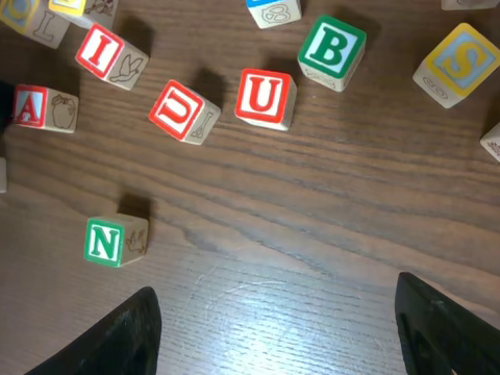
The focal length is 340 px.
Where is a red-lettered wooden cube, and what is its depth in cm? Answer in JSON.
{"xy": [183, 114], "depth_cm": 21.5}
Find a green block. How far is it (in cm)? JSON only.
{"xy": [336, 41], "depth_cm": 19.2}
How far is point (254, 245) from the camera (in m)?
0.237
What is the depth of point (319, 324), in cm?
22.8
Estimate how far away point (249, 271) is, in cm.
23.8
